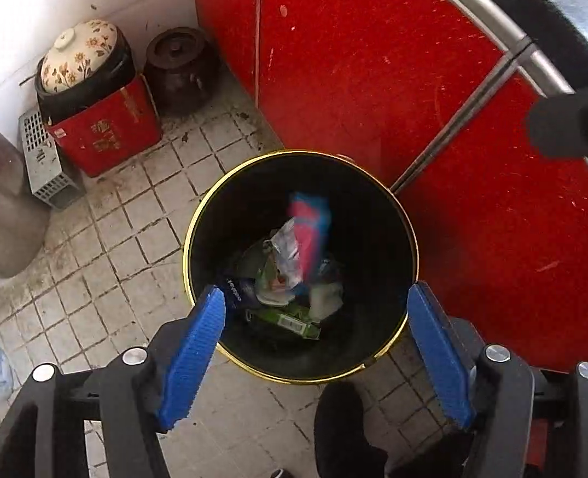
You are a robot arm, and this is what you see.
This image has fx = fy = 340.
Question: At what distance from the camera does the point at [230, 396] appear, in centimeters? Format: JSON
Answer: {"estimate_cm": 74.3}

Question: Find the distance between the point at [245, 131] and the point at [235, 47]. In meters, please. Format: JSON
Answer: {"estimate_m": 0.263}

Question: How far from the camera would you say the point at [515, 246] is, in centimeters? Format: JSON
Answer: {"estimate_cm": 28.3}

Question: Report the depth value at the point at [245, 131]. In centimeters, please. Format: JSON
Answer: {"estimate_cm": 90.8}

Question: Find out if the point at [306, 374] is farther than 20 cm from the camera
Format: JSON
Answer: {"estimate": true}

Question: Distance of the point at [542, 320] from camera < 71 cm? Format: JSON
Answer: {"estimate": true}

